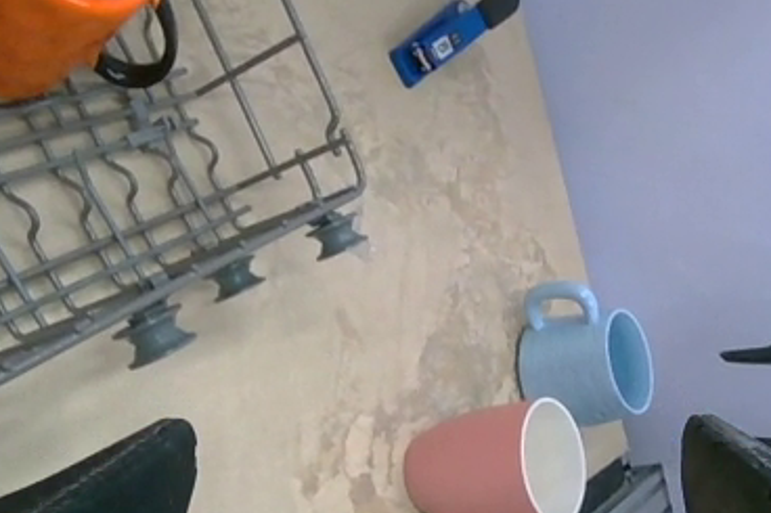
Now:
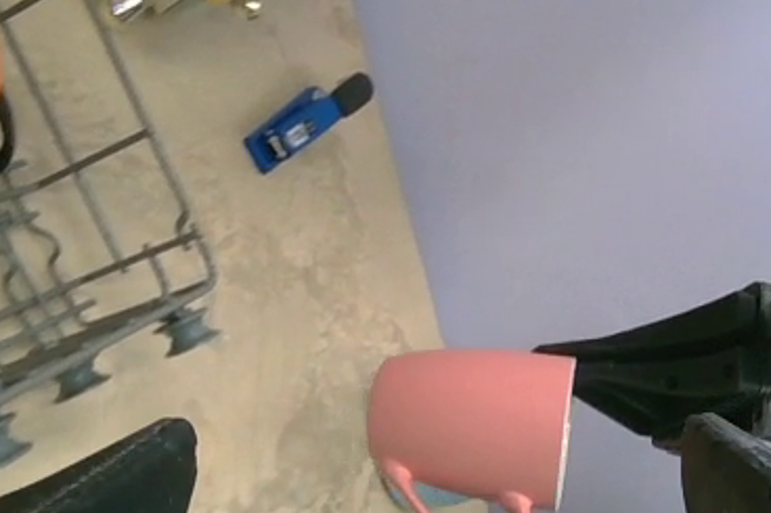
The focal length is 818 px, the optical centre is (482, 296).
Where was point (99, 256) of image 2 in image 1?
[254, 164]
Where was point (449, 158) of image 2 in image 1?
[595, 73]
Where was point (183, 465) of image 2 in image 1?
on the gripper
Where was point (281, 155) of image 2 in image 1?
[426, 68]
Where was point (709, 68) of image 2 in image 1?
out of view
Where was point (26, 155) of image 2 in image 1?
[186, 64]
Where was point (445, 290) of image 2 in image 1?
[587, 210]
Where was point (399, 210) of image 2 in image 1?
[542, 128]
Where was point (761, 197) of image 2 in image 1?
out of view
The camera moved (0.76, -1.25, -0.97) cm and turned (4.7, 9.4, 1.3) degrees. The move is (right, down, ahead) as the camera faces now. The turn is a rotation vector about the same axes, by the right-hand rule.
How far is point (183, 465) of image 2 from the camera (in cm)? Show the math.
Same point in image 1: it moves with the camera, so can't triangulate
Depth ≈ 14.3 cm
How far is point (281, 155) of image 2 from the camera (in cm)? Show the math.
Same point in image 1: (426, 68)
Lens distortion: small
Without the rotation = (426, 68) rotated by (-4.7, -9.4, -1.3) degrees = (286, 137)
Parallax in y = 137 − 155 = -18 px
Pixels from centre = 137 − 296 = -159 px
Depth = (focal length × move down − pixels from centre × move ahead) / parallax = (818 × (-1.25) − (-159) × (-0.97)) / (-18) = (-1022.5 − 154.23) / (-18) = -1176.73 / (-18) = 65.4 cm
